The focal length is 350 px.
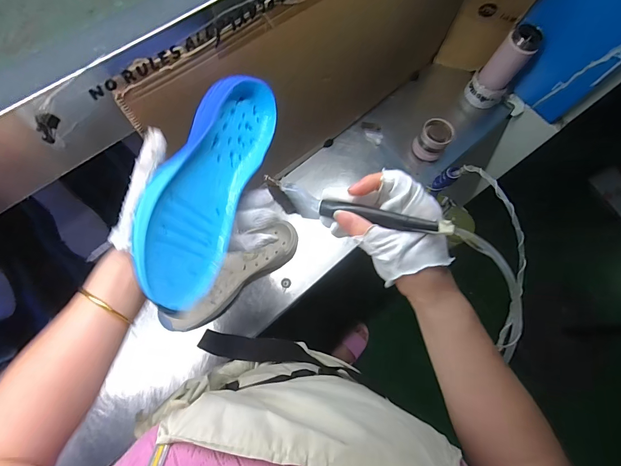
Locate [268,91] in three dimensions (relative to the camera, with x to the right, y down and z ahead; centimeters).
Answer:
(-4.8, -16.1, 39.7)

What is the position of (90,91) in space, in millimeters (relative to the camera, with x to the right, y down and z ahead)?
(-195, -125, 309)

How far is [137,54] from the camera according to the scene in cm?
31.2

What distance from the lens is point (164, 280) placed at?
12.93 inches

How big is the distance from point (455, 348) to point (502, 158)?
0.836 meters

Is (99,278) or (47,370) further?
(99,278)

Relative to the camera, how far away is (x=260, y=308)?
0.656 meters

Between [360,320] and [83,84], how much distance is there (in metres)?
1.231

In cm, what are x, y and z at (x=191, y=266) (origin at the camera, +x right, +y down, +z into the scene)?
(-12.0, 3.3, 35.0)

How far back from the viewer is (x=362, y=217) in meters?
0.295

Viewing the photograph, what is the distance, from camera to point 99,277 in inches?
13.33

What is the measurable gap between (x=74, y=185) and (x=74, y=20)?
44.3 cm

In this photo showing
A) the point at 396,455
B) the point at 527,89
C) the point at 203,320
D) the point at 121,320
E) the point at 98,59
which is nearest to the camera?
the point at 396,455

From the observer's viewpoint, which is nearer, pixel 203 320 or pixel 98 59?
pixel 98 59

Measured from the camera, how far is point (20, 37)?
0.299 m

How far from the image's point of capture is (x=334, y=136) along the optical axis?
0.770 metres

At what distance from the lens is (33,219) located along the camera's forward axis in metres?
0.689

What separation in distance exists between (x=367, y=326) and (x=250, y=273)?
2.705ft

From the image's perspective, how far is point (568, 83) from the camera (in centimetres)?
74.2

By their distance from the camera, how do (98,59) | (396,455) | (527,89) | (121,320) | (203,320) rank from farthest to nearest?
1. (527,89)
2. (203,320)
3. (121,320)
4. (98,59)
5. (396,455)

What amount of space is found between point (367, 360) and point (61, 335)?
1.182m

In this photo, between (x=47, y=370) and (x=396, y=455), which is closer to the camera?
(x=396, y=455)

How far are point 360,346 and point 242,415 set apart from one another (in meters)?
1.158
